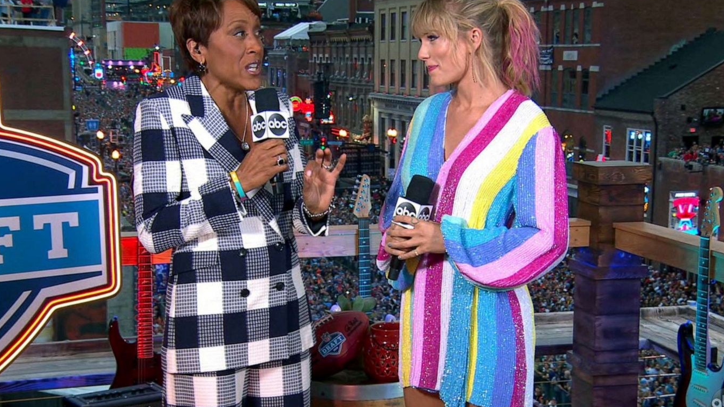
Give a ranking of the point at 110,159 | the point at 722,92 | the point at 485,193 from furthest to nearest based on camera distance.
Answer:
1. the point at 110,159
2. the point at 722,92
3. the point at 485,193

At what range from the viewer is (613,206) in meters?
2.51

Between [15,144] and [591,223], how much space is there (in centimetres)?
174

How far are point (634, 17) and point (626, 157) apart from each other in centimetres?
434

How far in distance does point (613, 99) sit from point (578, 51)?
6.51 feet

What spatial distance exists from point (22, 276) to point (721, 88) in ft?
62.3

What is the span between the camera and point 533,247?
58.6 inches

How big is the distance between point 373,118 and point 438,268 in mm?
28636

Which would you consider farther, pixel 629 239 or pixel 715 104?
pixel 715 104

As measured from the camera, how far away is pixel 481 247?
1494 mm

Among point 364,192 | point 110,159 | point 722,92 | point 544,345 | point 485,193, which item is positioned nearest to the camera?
point 485,193

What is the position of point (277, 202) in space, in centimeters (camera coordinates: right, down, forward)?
(-18, 0, 177)

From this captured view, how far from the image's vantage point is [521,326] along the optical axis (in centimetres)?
156

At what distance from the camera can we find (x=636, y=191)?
2.51 meters

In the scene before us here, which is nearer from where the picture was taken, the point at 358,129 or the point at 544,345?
the point at 544,345

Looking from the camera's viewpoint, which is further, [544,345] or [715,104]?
[715,104]

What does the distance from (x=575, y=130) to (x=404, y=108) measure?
7.12 m

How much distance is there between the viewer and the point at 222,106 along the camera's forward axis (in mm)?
1732

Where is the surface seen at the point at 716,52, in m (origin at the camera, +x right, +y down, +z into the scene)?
(8.81, -3.76, 20.12)

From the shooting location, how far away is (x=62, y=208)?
2.40m

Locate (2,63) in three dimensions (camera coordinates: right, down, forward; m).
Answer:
(-6.55, -2.56, 14.87)

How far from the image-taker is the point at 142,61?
50313 millimetres

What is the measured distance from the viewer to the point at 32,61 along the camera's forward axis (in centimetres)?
1534
